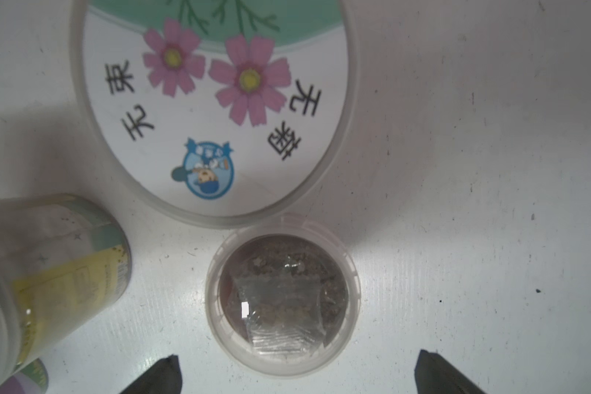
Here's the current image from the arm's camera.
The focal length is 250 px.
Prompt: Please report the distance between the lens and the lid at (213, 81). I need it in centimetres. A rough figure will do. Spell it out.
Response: seven centimetres

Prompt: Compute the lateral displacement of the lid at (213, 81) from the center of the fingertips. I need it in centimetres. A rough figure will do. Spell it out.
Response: left by two centimetres

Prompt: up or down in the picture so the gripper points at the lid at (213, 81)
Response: up

